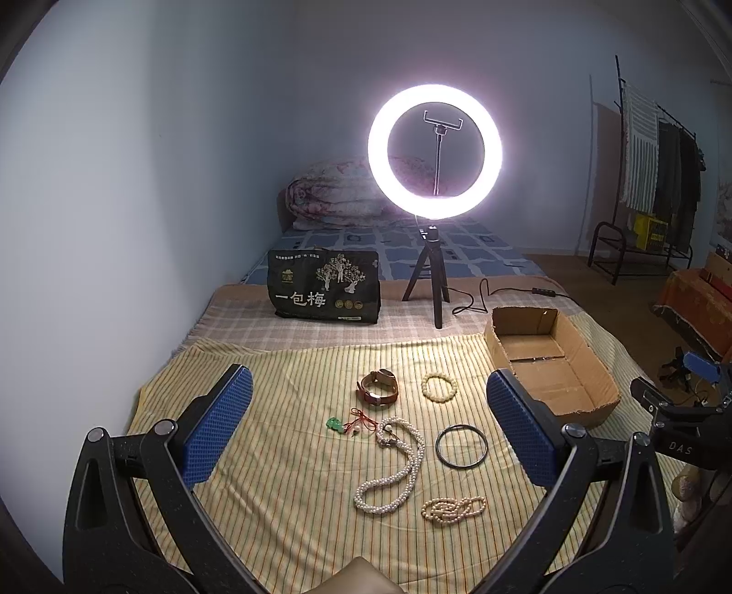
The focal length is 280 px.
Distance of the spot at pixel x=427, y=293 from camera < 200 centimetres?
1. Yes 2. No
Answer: 1
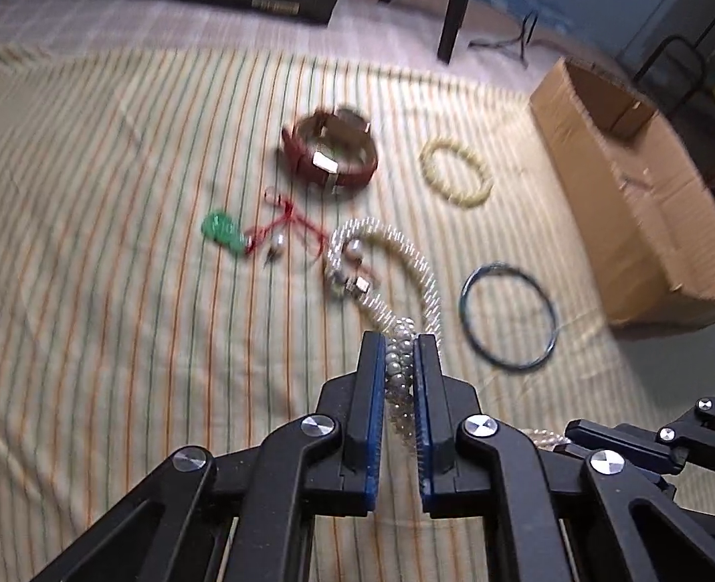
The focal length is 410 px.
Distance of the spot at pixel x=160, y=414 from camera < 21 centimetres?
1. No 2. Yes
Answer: 2
